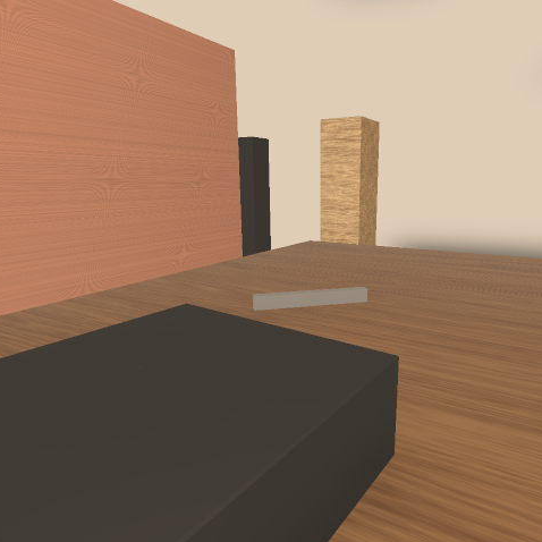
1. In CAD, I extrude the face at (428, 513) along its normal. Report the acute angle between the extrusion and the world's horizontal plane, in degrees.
90°
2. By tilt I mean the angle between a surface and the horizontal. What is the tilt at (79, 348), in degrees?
0°
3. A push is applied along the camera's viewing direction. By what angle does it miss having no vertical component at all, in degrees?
12°
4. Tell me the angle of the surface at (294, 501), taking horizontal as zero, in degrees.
90°
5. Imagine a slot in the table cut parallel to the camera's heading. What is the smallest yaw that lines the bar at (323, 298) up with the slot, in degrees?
81°
